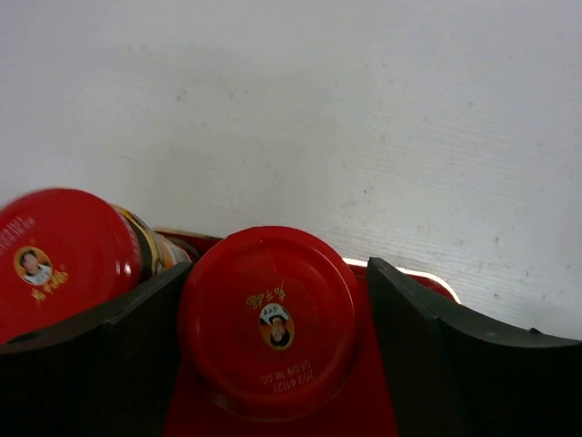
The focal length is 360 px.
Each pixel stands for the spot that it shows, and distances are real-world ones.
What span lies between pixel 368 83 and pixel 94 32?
245 millimetres

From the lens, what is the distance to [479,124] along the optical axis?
0.932 ft

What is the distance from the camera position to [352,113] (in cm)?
28.9

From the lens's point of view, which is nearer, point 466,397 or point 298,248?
point 466,397

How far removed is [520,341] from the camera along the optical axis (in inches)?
2.46

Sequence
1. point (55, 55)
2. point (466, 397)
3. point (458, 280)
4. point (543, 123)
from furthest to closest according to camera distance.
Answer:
1. point (55, 55)
2. point (543, 123)
3. point (458, 280)
4. point (466, 397)

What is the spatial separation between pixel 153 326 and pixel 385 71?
10.78 inches

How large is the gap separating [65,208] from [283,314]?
0.09 metres

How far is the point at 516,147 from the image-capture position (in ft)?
0.92

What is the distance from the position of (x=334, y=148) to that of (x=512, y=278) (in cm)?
16.3

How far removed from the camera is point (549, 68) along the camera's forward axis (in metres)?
0.29

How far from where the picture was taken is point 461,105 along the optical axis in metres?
0.29

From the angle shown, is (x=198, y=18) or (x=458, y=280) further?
(x=198, y=18)

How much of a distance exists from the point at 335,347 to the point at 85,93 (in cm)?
30.4

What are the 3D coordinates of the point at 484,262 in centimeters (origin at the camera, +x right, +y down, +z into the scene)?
(14.1, 3.0, 26.0)

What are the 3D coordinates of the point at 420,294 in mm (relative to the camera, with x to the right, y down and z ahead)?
(36, 20, 100)

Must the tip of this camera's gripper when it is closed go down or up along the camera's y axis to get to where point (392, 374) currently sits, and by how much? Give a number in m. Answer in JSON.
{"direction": "down", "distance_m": 0.030}

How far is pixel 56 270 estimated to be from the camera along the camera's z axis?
0.13 metres

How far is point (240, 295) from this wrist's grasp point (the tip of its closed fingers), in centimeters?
3.3

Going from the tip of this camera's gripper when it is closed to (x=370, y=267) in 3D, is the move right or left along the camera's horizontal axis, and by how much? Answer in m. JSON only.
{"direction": "right", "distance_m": 0.037}

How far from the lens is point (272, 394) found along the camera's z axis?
0.11 m

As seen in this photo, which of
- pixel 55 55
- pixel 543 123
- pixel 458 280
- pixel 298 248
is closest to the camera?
pixel 298 248

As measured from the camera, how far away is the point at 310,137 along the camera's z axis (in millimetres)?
285

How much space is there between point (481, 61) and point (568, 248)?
164 millimetres

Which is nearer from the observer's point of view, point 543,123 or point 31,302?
point 31,302

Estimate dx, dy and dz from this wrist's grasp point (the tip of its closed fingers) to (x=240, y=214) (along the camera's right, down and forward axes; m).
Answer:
(-0.035, -0.025, 0.124)

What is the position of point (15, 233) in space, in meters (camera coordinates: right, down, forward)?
(-0.103, 0.004, 0.131)
